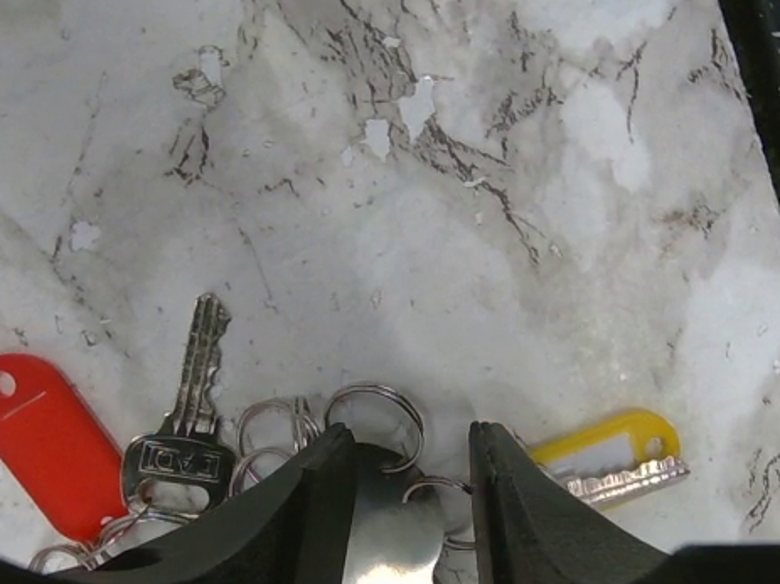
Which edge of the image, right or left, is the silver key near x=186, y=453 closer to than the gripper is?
Left.
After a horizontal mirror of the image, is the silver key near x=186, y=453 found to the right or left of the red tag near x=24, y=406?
Left.
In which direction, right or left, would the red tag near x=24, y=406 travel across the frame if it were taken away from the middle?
Left.
